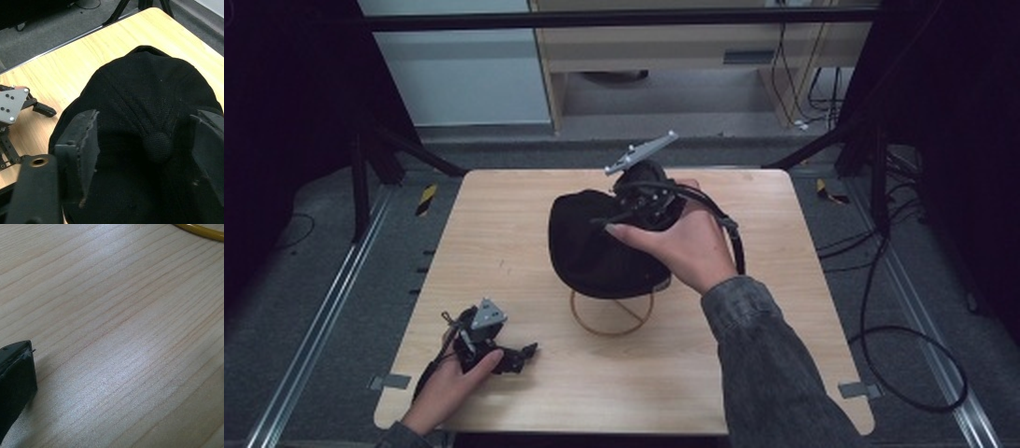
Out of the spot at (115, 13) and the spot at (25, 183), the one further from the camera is the spot at (115, 13).
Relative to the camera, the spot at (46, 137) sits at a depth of 39 cm.
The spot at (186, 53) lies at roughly 49 cm from the camera.
